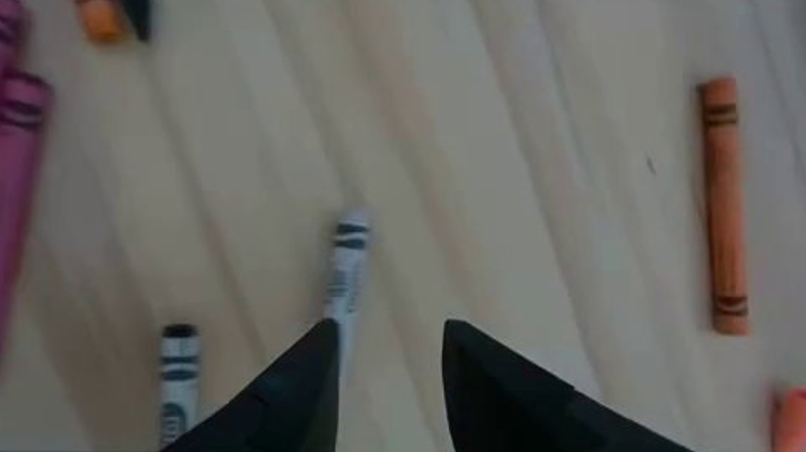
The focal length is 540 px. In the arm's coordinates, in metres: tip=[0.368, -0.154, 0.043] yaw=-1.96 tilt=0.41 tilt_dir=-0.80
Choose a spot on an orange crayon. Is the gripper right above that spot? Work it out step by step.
Orange crayon: pixel (720, 202)
Spot straight below the gripper: (351, 322)
Error right in the picture ≈ 0.119 m
Error up in the picture ≈ 0.036 m
Picture right, in the arm's axes = (cos(yaw), sin(yaw)) = (cos(-1.96), sin(-1.96)) = (-0.379, -0.925)
Picture up, in the arm's axes = (-sin(yaw), cos(yaw)) = (0.925, -0.379)
Move = error right × picture right + error up × picture up = 0.119 × (-0.379, -0.925) + 0.036 × (0.925, -0.379) = (-0.012, -0.124) m
Target = tip + move = (0.368, -0.154) + (-0.012, -0.124) = (0.356, -0.278) m
Length of the move = √((-0.012)² + (-0.124)²) = 0.125 m
Lined up (within 0.02 m)? 0.125 ≥ 0.02, so no
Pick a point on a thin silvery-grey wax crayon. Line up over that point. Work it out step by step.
Thin silvery-grey wax crayon: pixel (344, 271)
Spot straight below the gripper: (351, 322)
Error right in the picture ≈ -0.002 m
Error up in the picture ≈ 0.014 m
Picture right, in the arm's axes = (cos(yaw), sin(yaw)) = (cos(-1.96), sin(-1.96)) = (-0.379, -0.925)
Picture up, in the arm's axes = (-sin(yaw), cos(yaw)) = (0.925, -0.379)
Move = error right × picture right + error up × picture up = -0.002 × (-0.379, -0.925) + 0.014 × (0.925, -0.379) = (0.014, -0.003) m
Target = tip + move = (0.368, -0.154) + (0.014, -0.003) = (0.382, -0.157) m
Length of the move = √(0.014² + (-0.003)²) = 0.014 m
Lined up to begin with (within 0.02 m)? 0.014 < 0.02, so yes
